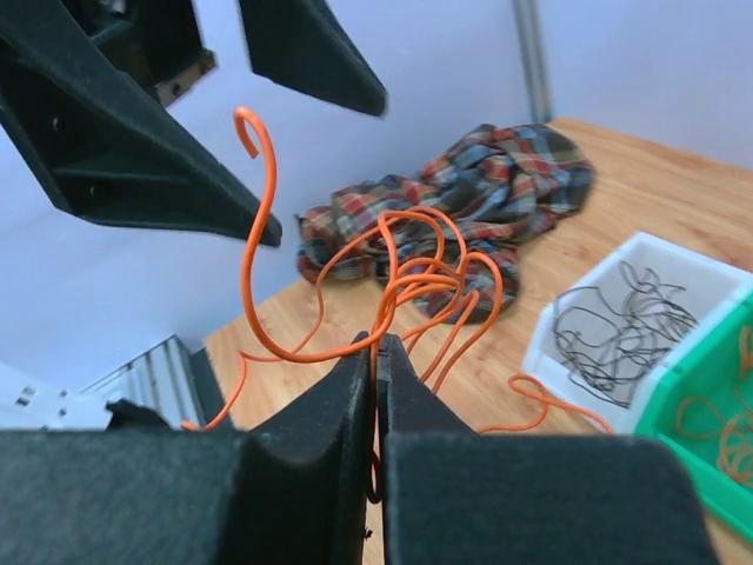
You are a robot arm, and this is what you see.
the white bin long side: 18.4 centimeters
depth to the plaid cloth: 67.1 centimeters
